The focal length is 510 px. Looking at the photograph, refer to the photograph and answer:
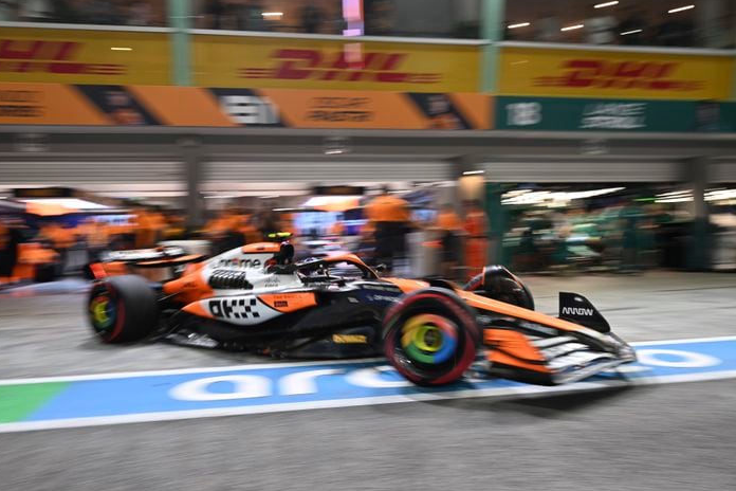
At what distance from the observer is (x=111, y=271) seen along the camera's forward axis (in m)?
5.96

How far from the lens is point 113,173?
9.87m

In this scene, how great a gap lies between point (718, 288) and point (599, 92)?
14.4 ft

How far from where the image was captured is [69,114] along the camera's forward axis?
28.9 ft

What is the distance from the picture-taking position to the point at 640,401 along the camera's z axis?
3359 millimetres

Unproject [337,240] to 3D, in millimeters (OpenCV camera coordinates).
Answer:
(-651, -100, 11088)

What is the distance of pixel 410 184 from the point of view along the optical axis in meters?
11.1

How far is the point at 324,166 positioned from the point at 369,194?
3.80 ft

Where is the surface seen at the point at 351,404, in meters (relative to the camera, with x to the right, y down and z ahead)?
(-0.11, 1.06, 3.41)

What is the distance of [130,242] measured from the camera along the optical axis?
10069mm

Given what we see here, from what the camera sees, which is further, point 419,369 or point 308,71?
point 308,71

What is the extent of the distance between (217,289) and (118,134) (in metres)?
5.96

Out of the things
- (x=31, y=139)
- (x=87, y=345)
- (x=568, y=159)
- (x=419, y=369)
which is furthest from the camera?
(x=568, y=159)

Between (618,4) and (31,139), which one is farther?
(618,4)

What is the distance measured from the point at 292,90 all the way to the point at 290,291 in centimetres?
607

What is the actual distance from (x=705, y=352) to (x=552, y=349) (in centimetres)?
196

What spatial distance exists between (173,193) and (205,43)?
9.42ft

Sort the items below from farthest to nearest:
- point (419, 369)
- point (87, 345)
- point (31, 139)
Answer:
point (31, 139) > point (87, 345) > point (419, 369)

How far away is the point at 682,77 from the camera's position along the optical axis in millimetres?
10854

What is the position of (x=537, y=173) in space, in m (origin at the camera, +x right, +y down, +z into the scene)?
(3.72, -1.58, 11.34)

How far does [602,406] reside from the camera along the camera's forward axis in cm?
326

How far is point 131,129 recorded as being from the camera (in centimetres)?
915

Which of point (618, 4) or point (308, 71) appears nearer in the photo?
point (308, 71)
